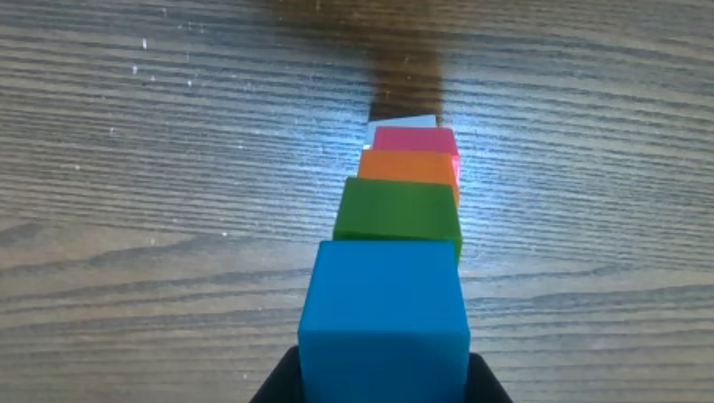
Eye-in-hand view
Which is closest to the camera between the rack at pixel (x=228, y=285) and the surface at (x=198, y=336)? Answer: no rack in this image
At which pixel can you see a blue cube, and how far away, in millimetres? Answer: (x=386, y=331), 76 mm
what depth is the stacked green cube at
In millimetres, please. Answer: 110 mm
